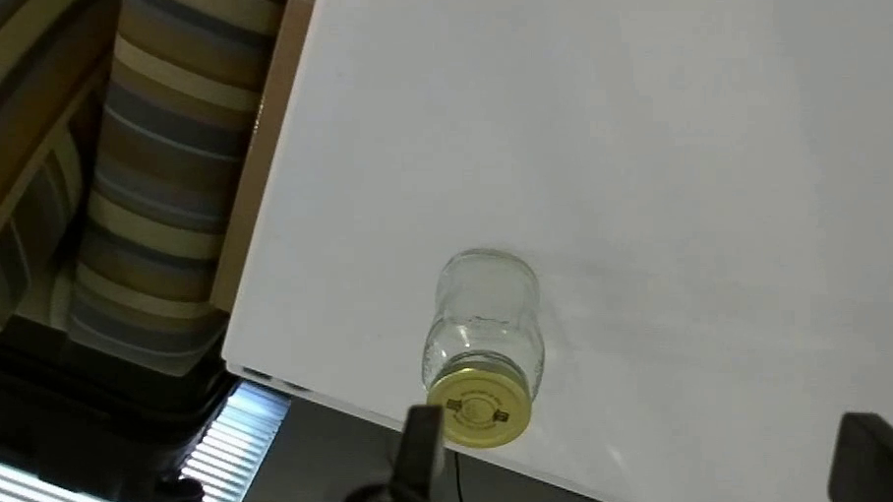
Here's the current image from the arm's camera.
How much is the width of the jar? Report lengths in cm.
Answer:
7.6
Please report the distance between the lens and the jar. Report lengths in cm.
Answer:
45.0
